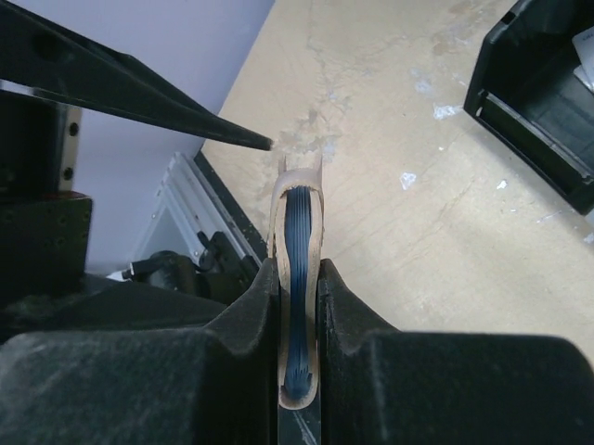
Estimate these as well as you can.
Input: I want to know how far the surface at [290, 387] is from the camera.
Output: 12.0 cm
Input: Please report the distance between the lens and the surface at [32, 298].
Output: 14.4 cm
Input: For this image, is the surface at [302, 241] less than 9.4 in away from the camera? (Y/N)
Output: Y
